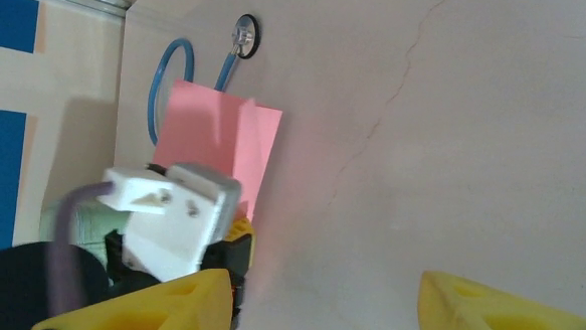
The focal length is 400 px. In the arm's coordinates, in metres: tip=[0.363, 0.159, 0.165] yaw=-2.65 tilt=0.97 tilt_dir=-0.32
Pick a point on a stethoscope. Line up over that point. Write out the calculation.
Stethoscope: pixel (246, 36)
Where the gripper would land: (538, 252)
Offset right in the picture ≈ -0.256 m
Offset up in the picture ≈ 0.200 m
Picture right, in the arm's axes = (cos(yaw), sin(yaw)) = (cos(-2.65), sin(-2.65)) = (-0.882, -0.472)
Picture up, in the arm's axes = (-sin(yaw), cos(yaw)) = (0.472, -0.882)
Move = offset right · picture right + offset up · picture up = -0.256 · (-0.882, -0.472) + 0.200 · (0.472, -0.882) = (0.320, -0.056) m
Target = tip + move = (0.363, 0.159) + (0.320, -0.056) = (0.683, 0.103) m
Length of the move = √(0.320² + (-0.056)²) = 0.325 m
Lined up before the move (within 0.02 m)? 0.325 ≥ 0.02, so no
